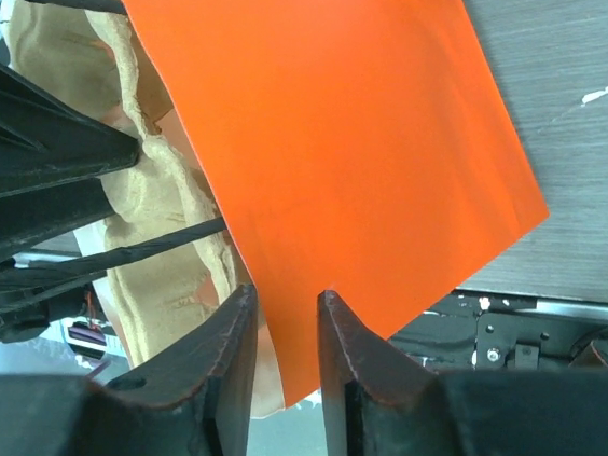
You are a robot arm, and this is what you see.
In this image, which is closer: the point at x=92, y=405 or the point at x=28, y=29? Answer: point at x=92, y=405
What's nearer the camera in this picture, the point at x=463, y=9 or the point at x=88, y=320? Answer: point at x=463, y=9
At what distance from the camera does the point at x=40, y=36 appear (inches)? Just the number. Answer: 8.5
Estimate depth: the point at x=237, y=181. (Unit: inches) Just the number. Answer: 6.5
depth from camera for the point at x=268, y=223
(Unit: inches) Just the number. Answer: 6.7
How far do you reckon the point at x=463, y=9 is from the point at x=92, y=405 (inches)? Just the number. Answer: 14.9
